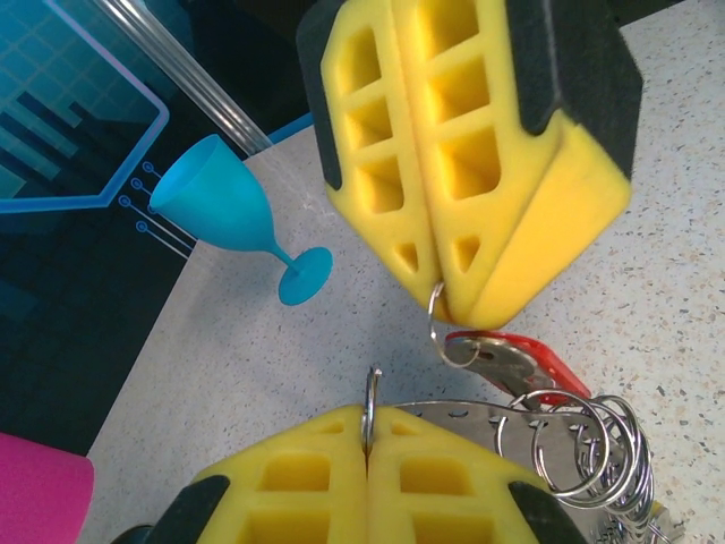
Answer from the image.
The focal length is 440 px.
Operator: What's the length of the vector from point (x=487, y=195) to point (x=497, y=394) in inches? Digits only.
Robot: 9.3
Operator: Estimate depth: point (x=487, y=195). (Unit: inches) Digits only.
Robot: 2.8
Operator: So is point (x=603, y=40) further from the camera than 1 inch, would you say?
Robot: Yes
